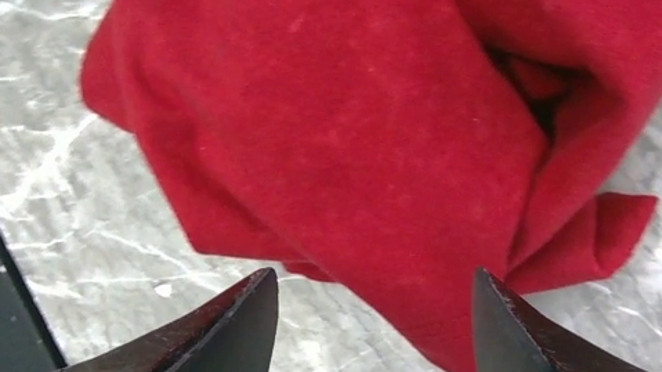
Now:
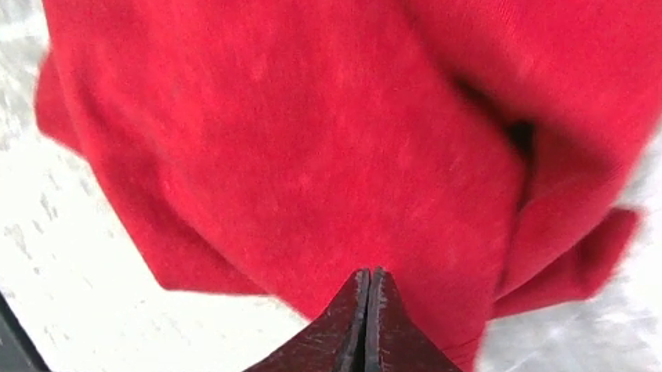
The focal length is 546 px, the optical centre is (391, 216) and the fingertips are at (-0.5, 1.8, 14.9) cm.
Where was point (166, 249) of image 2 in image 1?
[199, 210]
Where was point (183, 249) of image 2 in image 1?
[215, 211]
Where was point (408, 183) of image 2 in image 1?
[433, 133]
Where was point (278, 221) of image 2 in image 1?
[306, 175]
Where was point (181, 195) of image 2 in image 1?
[216, 155]
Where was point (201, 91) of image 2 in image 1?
[240, 48]
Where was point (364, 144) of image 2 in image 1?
[392, 94]
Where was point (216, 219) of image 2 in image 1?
[247, 174]
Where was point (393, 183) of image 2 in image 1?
[418, 134]
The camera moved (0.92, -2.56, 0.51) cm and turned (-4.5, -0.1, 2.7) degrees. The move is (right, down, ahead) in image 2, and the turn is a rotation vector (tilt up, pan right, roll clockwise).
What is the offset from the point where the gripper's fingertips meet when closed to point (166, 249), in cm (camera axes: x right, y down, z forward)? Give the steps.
In image 1: (199, 210)
Lens distortion: small
Without the rotation = (199, 210) rotated by (4.5, 0.1, -2.7) degrees = (198, 176)
Disparity in y = 176 − 249 = -73 px
Pixels from centre = 176 − 216 = -40 px
Depth = (focal length × move down − pixels from centre × move ahead) ÷ disparity = (546 × (-2.56) − (-40) × 0.51) ÷ (-73) = (-1397.76 − (-20.4)) ÷ (-73) = -1377.36 ÷ (-73) = 18.9 cm
Right of the camera = (x − centre x) × depth ÷ focal length = (166 − 391) × 18.9 ÷ 546 = -7.8 cm
Down from the camera = (y − centre y) × depth ÷ focal length = (249 − 216) × 18.9 ÷ 546 = 1.1 cm
Offset = (right, down, depth) − fingertips = (-7.8, 1.1, 18.9) − (-0.5, 1.8, 14.9) = (-7.3, -0.7, 4.0) cm
Between the fingers? no
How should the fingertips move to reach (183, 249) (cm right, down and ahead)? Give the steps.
In image 1: (215, 211)
Lens distortion: small
Without the rotation = (215, 211) rotated by (4.5, 0.1, -2.7) degrees = (214, 176)
Disparity in y = 176 − 249 = -73 px
Pixels from centre = 176 − 216 = -40 px
Depth = (focal length × move down − pixels from centre × move ahead) ÷ disparity = (546 × (-2.56) − (-40) × 0.51) ÷ (-73) = (-1397.76 − (-20.4)) ÷ (-73) = -1377.36 ÷ (-73) = 18.9 cm
Right of the camera = (x − centre x) × depth ÷ focal length = (183 − 391) × 18.9 ÷ 546 = -7.2 cm
Down from the camera = (y − centre y) × depth ÷ focal length = (249 − 216) × 18.9 ÷ 546 = 1.1 cm
Offset = (right, down, depth) − fingertips = (-7.2, 1.1, 18.9) − (-0.5, 1.8, 14.9) = (-6.7, -0.7, 4.0) cm
Between the fingers? no
